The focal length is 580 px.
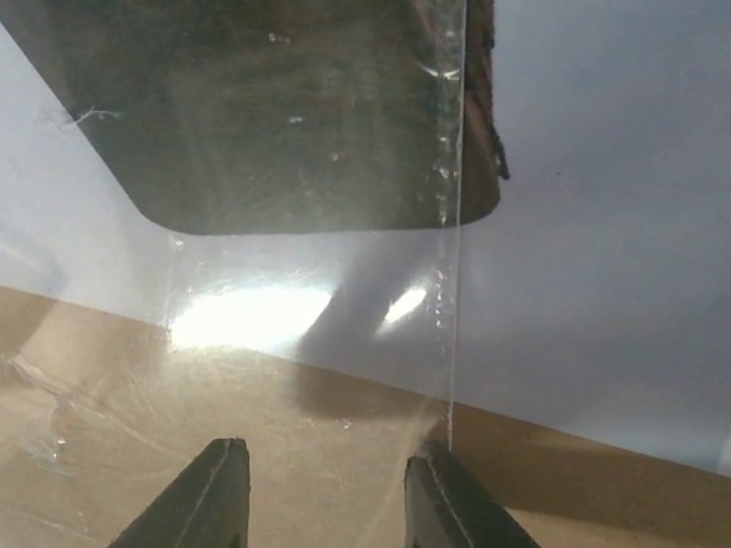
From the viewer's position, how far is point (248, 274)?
0.297 feet

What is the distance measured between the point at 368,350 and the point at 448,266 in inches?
0.78

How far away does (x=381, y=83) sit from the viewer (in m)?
0.069

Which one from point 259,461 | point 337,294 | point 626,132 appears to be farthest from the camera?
point 259,461

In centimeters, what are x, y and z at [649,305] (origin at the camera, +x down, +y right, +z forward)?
(0.4, 3.4, 7.2)

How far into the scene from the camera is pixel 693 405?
0.076 meters

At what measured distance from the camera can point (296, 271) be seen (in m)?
0.087

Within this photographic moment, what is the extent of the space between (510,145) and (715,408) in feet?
0.138

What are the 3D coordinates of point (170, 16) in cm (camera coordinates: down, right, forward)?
(-3.4, -2.6, 7.5)

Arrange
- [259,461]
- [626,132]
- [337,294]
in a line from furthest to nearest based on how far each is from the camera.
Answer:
1. [259,461]
2. [337,294]
3. [626,132]

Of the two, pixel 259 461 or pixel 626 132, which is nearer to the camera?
pixel 626 132

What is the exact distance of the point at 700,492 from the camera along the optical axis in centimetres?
8.2

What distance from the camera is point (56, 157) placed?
95 mm

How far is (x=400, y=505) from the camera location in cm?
10.2

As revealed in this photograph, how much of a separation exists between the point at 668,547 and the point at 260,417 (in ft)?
0.220

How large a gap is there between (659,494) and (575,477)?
0.036ft

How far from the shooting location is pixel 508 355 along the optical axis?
82 millimetres

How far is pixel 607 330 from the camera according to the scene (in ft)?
0.248

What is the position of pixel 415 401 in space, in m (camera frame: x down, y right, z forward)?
(0.019, 0.008, 0.090)

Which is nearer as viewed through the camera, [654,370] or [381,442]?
[654,370]

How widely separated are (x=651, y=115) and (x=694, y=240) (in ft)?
0.049

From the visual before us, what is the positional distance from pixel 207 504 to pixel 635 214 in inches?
2.36
